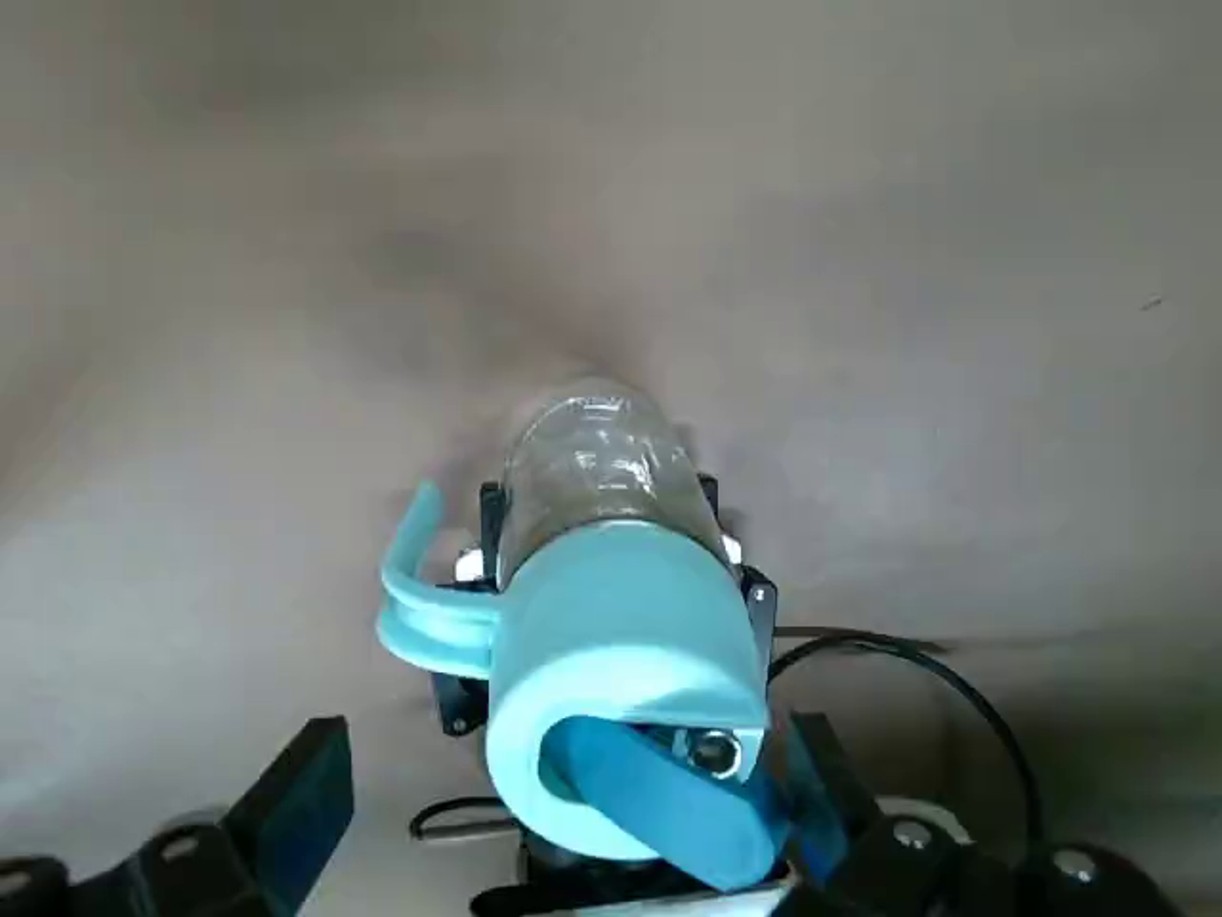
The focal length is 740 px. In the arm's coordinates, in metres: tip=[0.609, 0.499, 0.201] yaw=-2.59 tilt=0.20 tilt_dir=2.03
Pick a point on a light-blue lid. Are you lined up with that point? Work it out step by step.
Light-blue lid: at (621, 669)
Spot straight below the gripper: (572, 720)
Offset right in the image ≈ 0.010 m
Offset up in the image ≈ 0.024 m
Image right, in the arm's axes = (cos(yaw), sin(yaw)) = (cos(-2.59), sin(-2.59)) = (-0.852, -0.524)
Image up, in the arm's axes = (-sin(yaw), cos(yaw)) = (0.524, -0.852)
Move = offset right · image right + offset up · image up = 0.010 · (-0.852, -0.524) + 0.024 · (0.524, -0.852) = (0.004, -0.026) m
New position = tip + move = (0.609, 0.499) + (0.004, -0.026) = (0.613, 0.473) m
Length of the move = √(0.004² + (-0.026)²) = 0.026 m
Lined up (within 0.02 m)? 0.026 ≥ 0.02, so no
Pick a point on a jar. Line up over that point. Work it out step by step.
Jar: at (596, 457)
Spot straight below the gripper: (572, 720)
Offset right in the image ≈ 0.001 m
Offset up in the image ≈ 0.031 m
Image right, in the arm's axes = (cos(yaw), sin(yaw)) = (cos(-2.59), sin(-2.59)) = (-0.852, -0.524)
Image up, in the arm's axes = (-sin(yaw), cos(yaw)) = (0.524, -0.852)
Move = offset right · image right + offset up · image up = 0.001 · (-0.852, -0.524) + 0.031 · (0.524, -0.852) = (0.015, -0.027) m
New position = tip + move = (0.609, 0.499) + (0.015, -0.027) = (0.624, 0.472) m
Length of the move = √(0.015² + (-0.027)²) = 0.031 m
Lined up before moving (within 0.02 m)? 0.031 ≥ 0.02, so no
